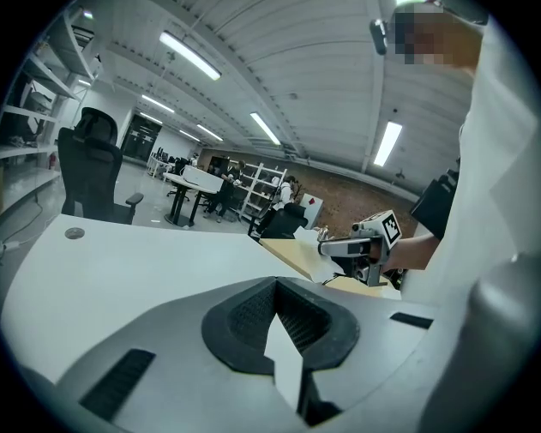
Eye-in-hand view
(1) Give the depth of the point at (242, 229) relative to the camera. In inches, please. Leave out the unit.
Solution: 128.1
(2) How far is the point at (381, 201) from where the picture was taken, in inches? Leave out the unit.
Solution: 112.3
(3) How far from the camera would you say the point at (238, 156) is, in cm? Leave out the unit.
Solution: 537.9
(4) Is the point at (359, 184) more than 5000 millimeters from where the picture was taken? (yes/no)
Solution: No.
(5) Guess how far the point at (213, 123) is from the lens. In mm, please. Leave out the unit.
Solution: 3830
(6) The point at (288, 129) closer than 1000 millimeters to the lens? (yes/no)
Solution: No.
